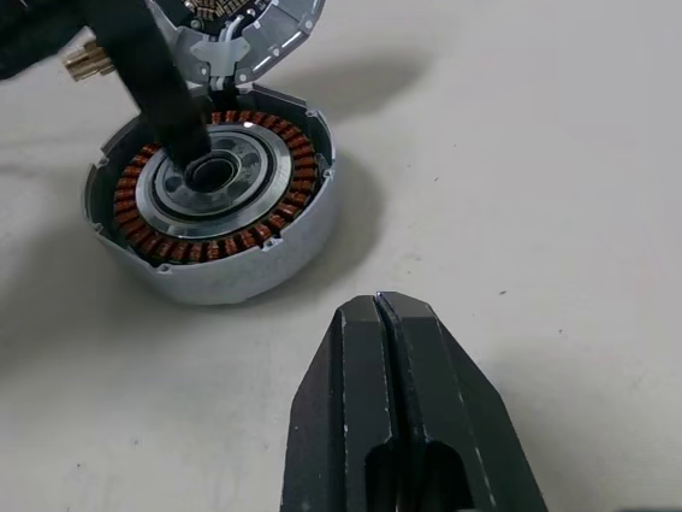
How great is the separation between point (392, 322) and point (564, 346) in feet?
0.324

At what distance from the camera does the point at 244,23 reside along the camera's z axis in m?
0.190

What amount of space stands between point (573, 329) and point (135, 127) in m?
0.181

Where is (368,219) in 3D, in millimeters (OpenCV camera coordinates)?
(11, -14, 191)

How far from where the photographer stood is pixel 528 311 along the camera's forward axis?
6.44 inches

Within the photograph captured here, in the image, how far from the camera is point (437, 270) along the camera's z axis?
176 mm

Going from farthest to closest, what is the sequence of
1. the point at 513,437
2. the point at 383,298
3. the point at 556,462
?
the point at 556,462
the point at 383,298
the point at 513,437

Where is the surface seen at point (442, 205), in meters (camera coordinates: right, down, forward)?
(0.040, -0.020, 0.193)

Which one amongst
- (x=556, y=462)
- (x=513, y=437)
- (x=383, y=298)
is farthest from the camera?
(x=556, y=462)

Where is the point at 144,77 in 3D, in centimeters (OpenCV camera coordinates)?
(-6.0, -5.5, 14.3)

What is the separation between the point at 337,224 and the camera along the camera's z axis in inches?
7.52

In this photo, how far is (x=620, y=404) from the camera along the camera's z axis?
14.2 centimetres

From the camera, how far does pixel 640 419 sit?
0.457 ft

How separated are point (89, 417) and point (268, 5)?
0.167 meters

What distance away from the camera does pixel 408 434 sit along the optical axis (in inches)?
2.54

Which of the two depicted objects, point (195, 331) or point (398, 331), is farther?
point (195, 331)

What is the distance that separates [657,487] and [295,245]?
124 mm

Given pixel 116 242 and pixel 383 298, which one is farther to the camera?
pixel 116 242

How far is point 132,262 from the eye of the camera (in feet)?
0.533

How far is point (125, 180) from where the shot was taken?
183 millimetres

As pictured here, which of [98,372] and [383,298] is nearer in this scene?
[383,298]

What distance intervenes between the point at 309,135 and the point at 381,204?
0.041 meters

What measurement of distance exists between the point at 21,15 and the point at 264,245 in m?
0.090
